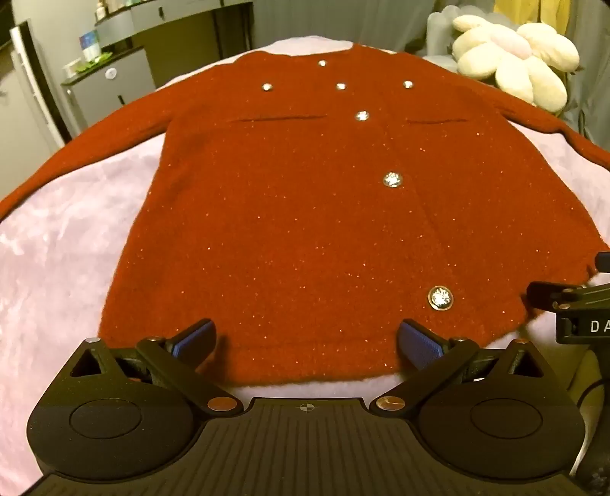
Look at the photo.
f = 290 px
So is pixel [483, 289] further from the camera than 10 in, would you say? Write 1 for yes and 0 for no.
0
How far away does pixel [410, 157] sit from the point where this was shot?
9.8 in
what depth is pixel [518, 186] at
9.0 in
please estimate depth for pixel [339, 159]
9.5 in
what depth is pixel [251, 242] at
7.4 in
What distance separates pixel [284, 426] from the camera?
2.2 in
